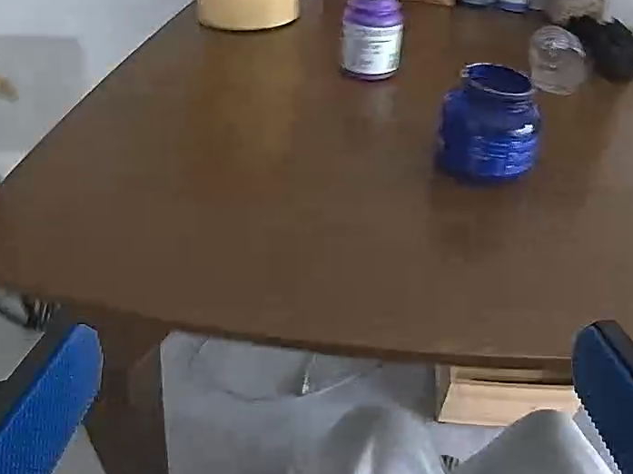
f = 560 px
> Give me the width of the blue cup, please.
84 millimeters
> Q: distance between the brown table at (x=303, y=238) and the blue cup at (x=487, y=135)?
166 millimeters
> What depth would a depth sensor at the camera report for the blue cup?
434 millimeters
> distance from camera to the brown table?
391 millimeters
